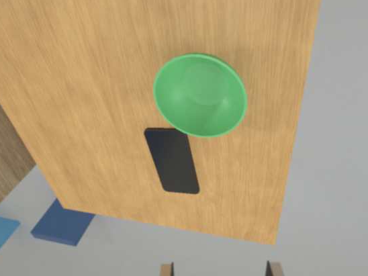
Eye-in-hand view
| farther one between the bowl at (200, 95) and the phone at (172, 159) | The phone. |
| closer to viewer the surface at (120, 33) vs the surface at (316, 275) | The surface at (120, 33). |
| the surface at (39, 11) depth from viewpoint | 37.9 centimetres. |
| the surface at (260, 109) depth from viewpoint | 38.0 centimetres. |
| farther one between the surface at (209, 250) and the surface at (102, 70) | The surface at (209, 250). |
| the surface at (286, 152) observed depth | 41.4 centimetres. |
